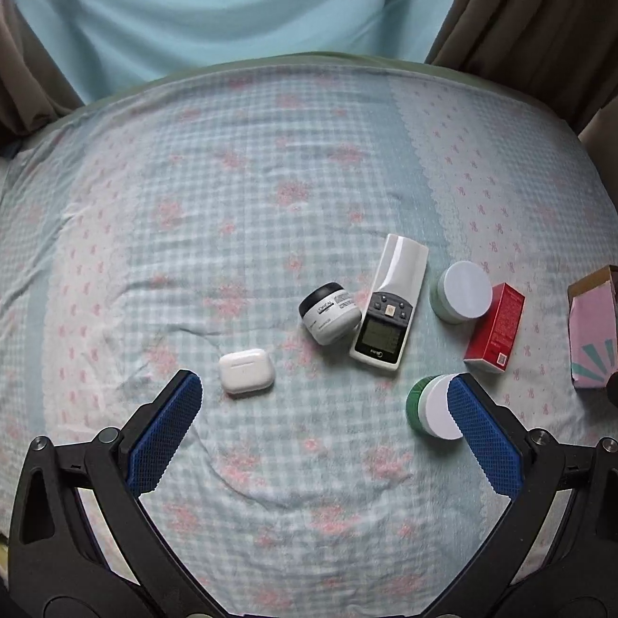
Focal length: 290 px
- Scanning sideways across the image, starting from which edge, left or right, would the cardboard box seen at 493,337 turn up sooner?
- right
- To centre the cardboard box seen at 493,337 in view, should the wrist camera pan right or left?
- right
